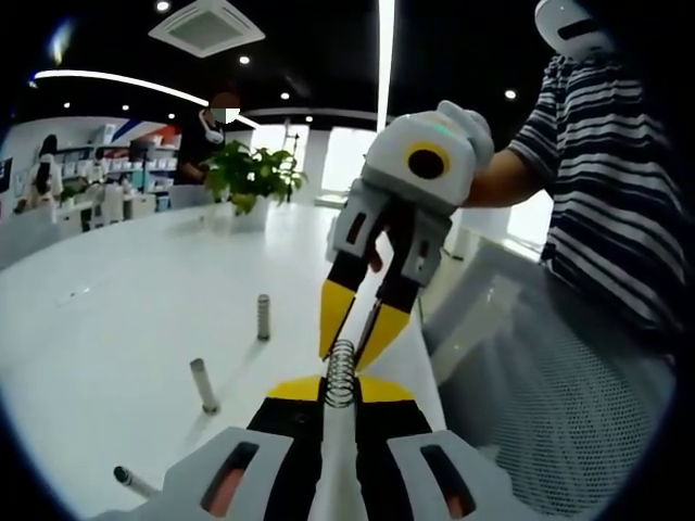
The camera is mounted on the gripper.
What distance is the surface at x=406, y=202 from the camera at, in mm? 168 mm
Work out whether the surface at x=368, y=72 or the spring at x=341, y=370 is the more distant one. the surface at x=368, y=72
Quick one: depth of the surface at x=350, y=154, in mm? 4461 mm
What's the depth of the surface at x=250, y=302 in this frame, in mm? 330 mm
Out of the surface at x=353, y=118 and the surface at x=166, y=389, which one is the farther away? the surface at x=353, y=118
Please report the distance between the lens and the surface at x=190, y=250. Give it in mm. 502 mm
